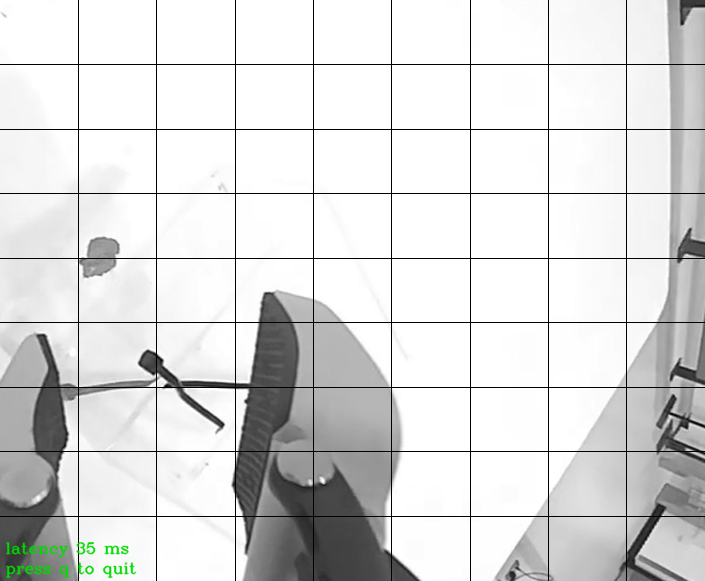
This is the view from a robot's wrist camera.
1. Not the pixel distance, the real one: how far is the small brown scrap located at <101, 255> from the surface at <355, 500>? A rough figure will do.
roughly 11 centimeters
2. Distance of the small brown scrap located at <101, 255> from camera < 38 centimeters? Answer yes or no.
yes
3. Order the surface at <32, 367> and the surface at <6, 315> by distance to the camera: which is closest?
the surface at <32, 367>
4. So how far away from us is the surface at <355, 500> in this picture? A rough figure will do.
roughly 8 centimeters
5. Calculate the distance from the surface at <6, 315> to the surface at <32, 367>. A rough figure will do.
roughly 5 centimeters
